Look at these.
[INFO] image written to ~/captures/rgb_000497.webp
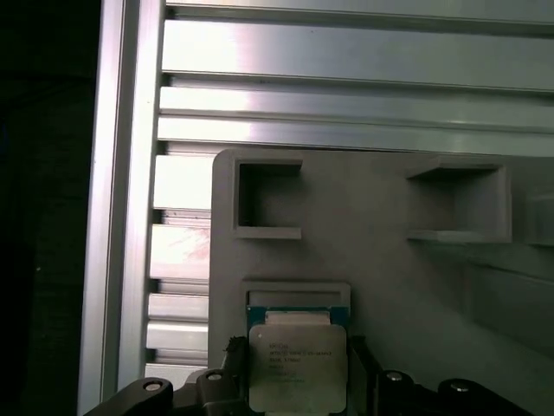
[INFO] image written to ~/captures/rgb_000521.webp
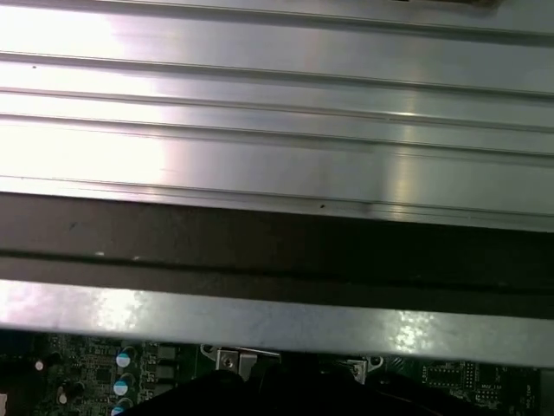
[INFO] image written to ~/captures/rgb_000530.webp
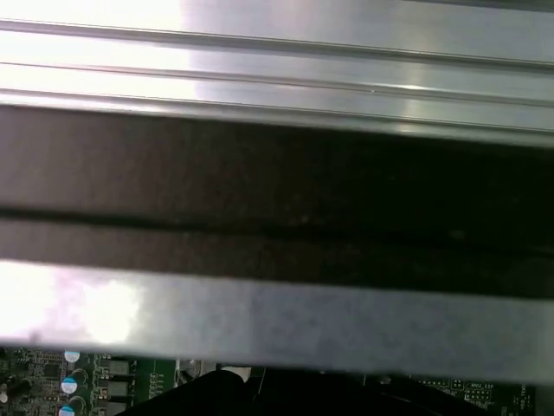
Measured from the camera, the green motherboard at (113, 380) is 6.7 inches away.
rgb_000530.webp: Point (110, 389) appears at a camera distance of 6.7 inches.
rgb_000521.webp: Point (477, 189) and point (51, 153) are 10.6 inches apart.
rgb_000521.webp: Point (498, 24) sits 8.6 inches from the camera.
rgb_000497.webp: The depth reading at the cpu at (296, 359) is 5.9 inches.
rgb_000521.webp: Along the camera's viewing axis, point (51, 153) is 8.3 inches out.
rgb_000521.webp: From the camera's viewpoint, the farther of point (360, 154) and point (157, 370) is point (360, 154).
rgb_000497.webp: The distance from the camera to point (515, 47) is 7.8 inches.
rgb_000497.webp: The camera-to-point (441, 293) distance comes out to 7.5 inches.
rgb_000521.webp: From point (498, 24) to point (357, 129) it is 4.5 inches.
